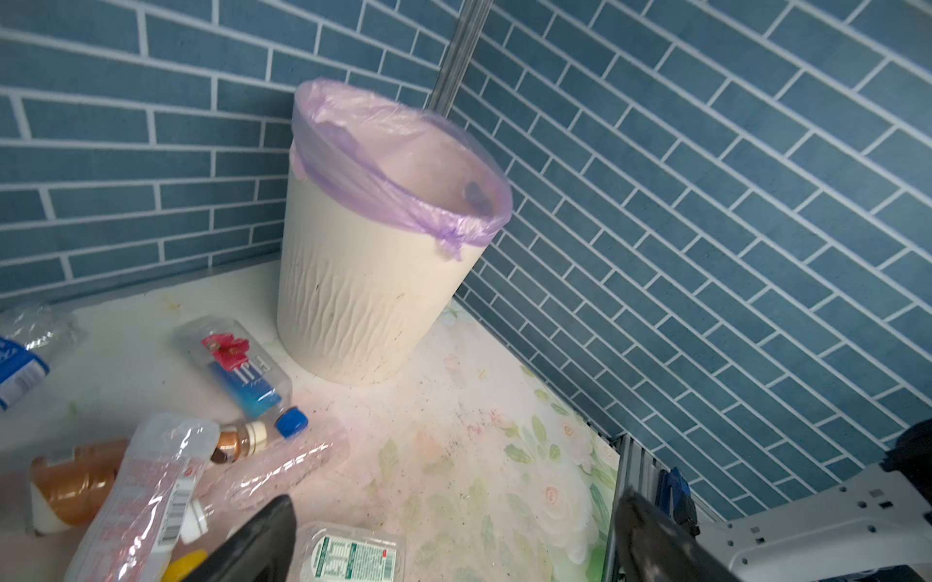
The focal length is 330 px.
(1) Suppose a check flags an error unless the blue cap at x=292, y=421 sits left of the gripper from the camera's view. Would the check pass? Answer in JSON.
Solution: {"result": "yes"}
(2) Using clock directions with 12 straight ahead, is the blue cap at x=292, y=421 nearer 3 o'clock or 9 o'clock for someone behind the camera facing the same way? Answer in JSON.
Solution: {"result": "9 o'clock"}
